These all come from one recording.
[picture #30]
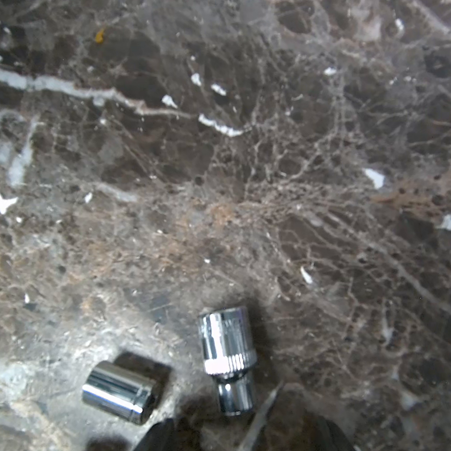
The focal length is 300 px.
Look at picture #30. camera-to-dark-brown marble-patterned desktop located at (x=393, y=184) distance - 10 cm.
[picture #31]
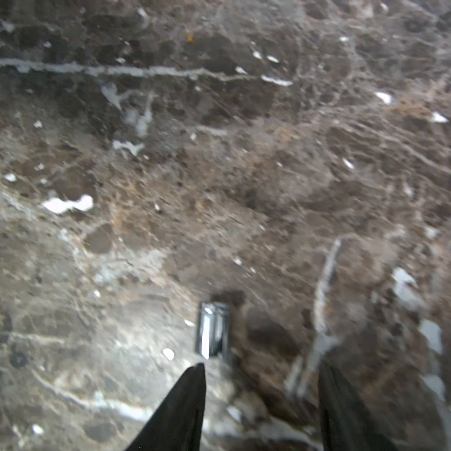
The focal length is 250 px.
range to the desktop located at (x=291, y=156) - 13 cm.
